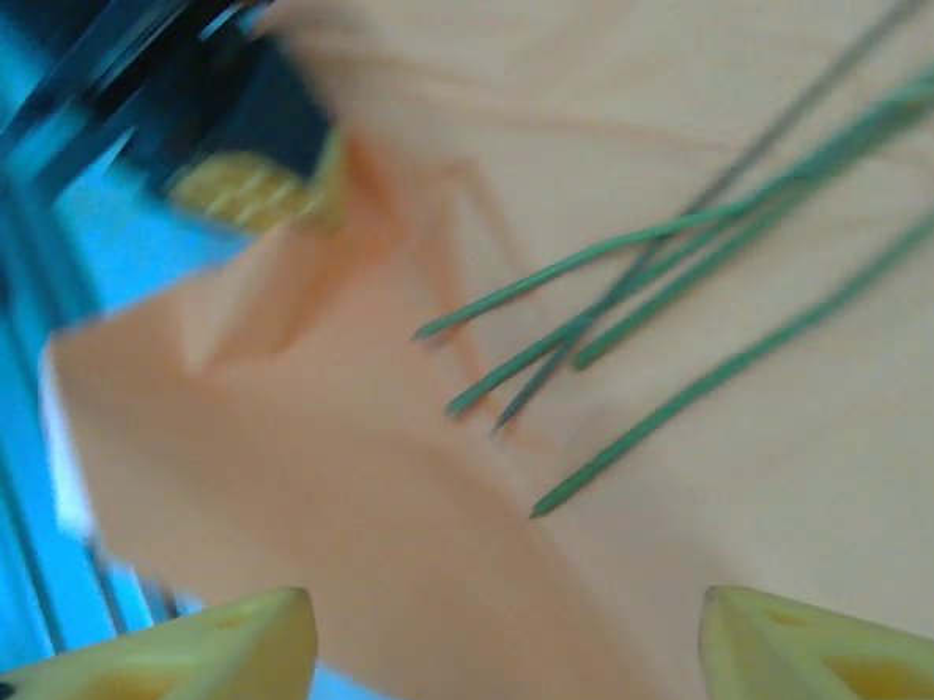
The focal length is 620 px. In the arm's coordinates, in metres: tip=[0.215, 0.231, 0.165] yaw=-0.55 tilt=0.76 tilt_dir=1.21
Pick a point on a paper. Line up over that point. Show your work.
Paper: pixel (845, 464)
Spot straight below the gripper: (577, 589)
Error right in the picture ≈ 0.103 m
Error up in the picture ≈ 0.044 m
Picture right, in the arm's axes = (cos(yaw), sin(yaw)) = (cos(-0.55), sin(-0.55)) = (0.853, -0.523)
Picture up, in the arm's axes = (-sin(yaw), cos(yaw)) = (0.523, 0.853)
Move = error right × picture right + error up × picture up = 0.103 × (0.853, -0.523) + 0.044 × (0.523, 0.853) = (0.111, -0.016) m
Target = tip + move = (0.215, 0.231) + (0.111, -0.016) = (0.326, 0.215) m
Length of the move = √(0.111² + (-0.016)²) = 0.112 m
Lined up to begin with (within 0.02 m)? 0.112 ≥ 0.02, so no
